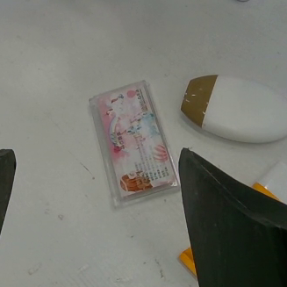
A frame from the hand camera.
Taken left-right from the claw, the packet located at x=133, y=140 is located 2.7 centimeters to the right.
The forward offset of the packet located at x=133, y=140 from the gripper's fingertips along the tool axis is 11.2 centimeters.
